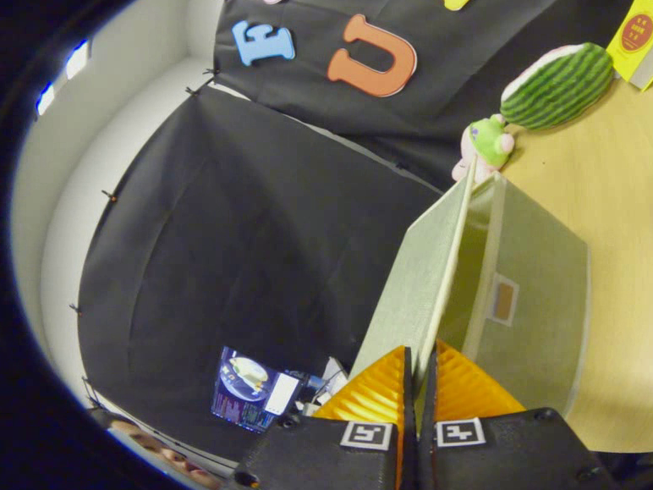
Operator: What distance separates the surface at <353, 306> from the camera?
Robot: Around 1077 mm.
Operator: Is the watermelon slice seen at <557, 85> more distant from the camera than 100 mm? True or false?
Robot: True.
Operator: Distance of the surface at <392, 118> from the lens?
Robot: Around 849 mm.
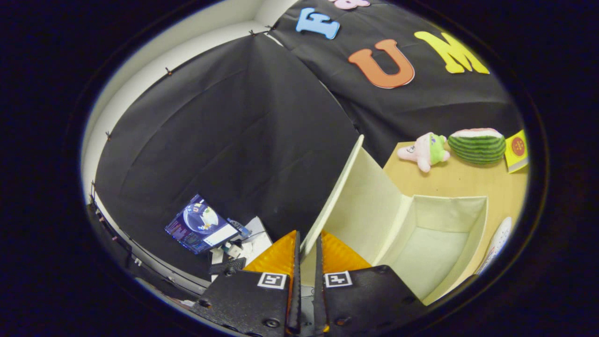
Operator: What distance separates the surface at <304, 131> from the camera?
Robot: Around 840 mm.
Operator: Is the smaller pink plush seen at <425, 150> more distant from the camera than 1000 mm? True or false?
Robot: False.
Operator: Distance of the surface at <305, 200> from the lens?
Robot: Around 957 mm.
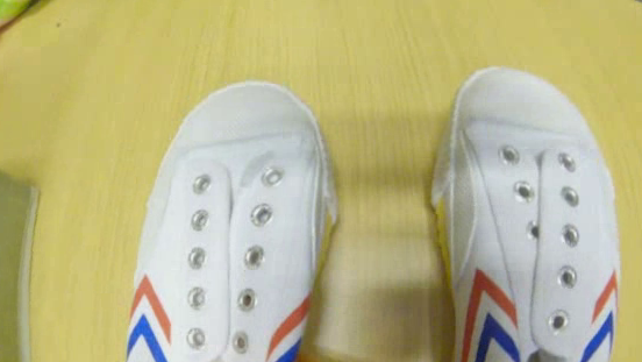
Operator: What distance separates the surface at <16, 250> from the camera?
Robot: Around 179 mm.
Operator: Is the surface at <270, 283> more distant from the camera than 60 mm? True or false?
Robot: True.
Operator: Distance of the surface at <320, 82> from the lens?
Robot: Around 222 mm.
